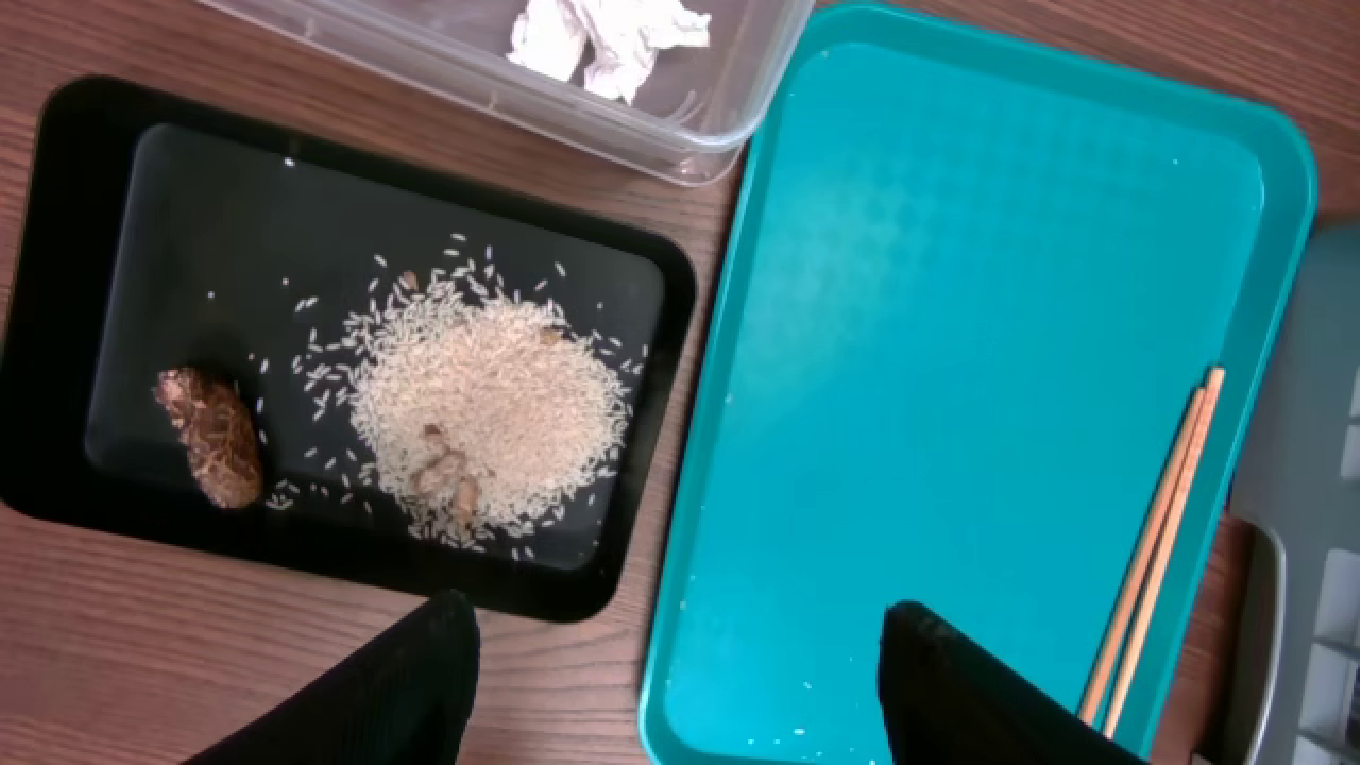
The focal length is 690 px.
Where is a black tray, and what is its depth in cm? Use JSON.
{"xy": [196, 202], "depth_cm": 31.2}
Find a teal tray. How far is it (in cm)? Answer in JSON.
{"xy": [1027, 211], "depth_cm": 36.2}
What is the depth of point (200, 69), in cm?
30.7
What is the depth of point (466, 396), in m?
0.336
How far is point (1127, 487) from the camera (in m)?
0.392
